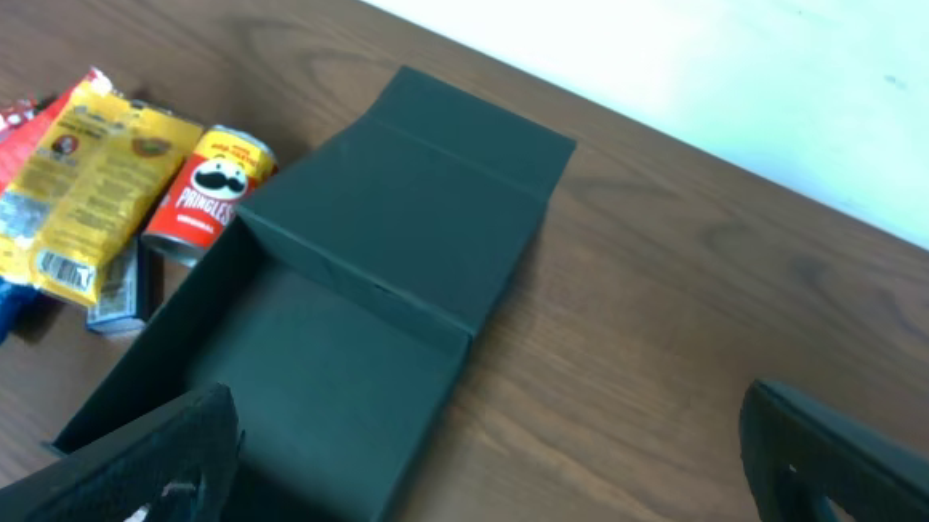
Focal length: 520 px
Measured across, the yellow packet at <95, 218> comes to 5.8 cm.
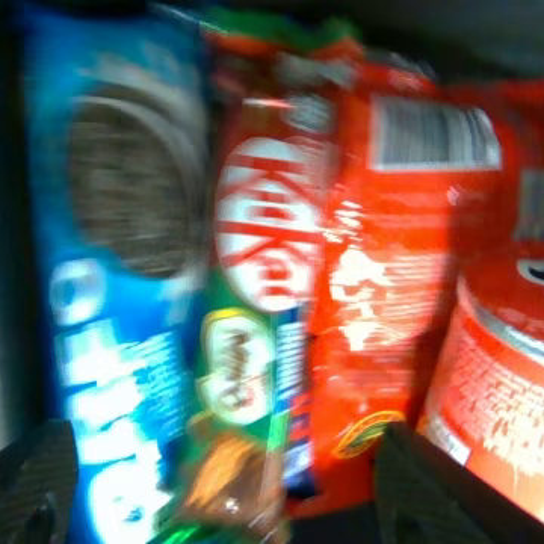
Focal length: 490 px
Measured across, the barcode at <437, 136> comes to 1.9 cm.
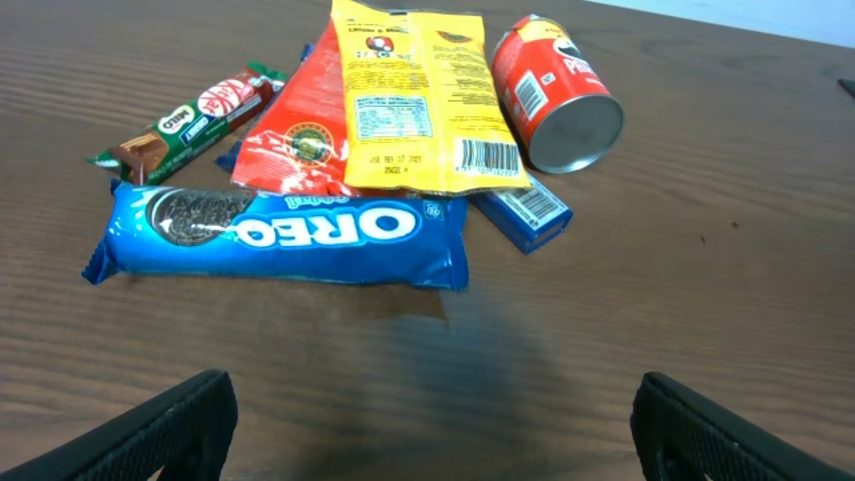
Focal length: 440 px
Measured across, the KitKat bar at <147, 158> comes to 3.0 cm.
